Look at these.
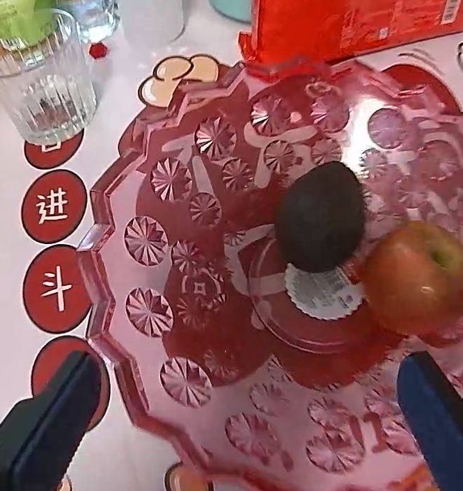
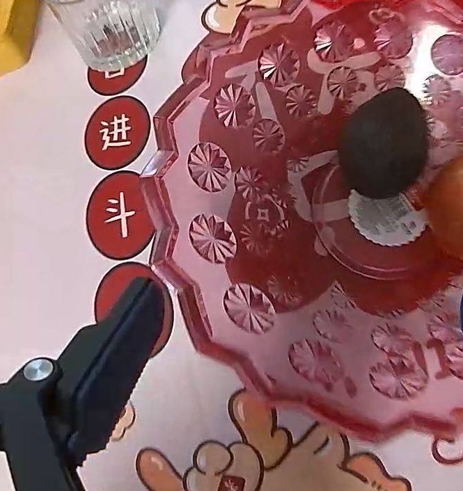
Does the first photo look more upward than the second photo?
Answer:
Yes
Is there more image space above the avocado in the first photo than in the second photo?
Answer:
Yes
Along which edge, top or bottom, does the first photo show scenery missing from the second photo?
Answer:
Top
